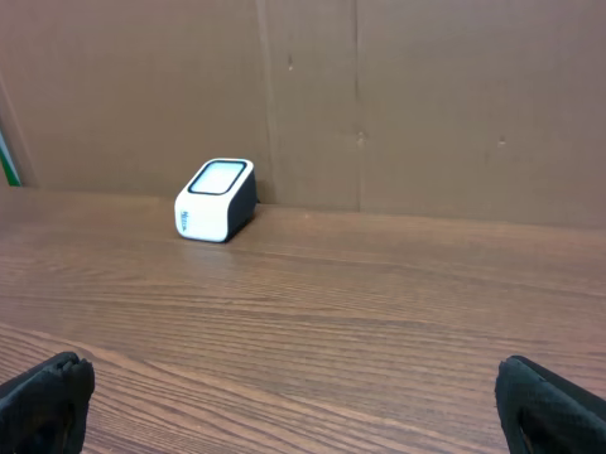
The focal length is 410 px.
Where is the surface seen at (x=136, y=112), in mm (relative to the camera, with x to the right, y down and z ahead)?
(-305, -210, 749)

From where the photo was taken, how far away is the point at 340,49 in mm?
570

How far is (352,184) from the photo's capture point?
2.123ft

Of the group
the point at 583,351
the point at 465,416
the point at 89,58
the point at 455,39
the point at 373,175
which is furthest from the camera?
the point at 89,58

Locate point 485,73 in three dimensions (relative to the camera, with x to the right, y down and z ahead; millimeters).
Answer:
(233, -196, 519)

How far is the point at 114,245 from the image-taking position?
607mm

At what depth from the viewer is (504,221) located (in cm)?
58.5

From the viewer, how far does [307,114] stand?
62.7cm

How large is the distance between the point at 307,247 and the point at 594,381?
338 millimetres

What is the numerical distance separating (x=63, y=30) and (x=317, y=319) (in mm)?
715

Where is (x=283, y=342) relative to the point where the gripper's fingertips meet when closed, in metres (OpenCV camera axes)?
(-0.018, 0.075, 0.293)

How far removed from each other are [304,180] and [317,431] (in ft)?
1.445

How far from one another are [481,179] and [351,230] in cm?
19.5

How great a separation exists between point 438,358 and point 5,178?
1089 millimetres

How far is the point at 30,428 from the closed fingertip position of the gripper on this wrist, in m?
0.053

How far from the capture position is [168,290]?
483 millimetres

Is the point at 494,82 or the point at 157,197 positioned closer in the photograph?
the point at 494,82

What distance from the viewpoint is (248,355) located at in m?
0.375

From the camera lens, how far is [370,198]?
25.42 inches

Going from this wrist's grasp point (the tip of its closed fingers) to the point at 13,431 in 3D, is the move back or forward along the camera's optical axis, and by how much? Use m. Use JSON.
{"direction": "back", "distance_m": 0.028}

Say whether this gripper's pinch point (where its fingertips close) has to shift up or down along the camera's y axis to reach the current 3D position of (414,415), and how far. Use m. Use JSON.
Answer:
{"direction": "down", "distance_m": 0.106}

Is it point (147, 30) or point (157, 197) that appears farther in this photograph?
point (157, 197)

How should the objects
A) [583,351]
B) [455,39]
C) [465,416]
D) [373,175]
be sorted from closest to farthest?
[465,416], [583,351], [455,39], [373,175]

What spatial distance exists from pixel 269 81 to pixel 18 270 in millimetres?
447

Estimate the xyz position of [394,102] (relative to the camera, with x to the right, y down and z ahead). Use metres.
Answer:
(0.129, -0.175, 0.574)

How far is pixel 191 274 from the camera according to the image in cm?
51.3

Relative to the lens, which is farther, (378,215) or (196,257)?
(378,215)
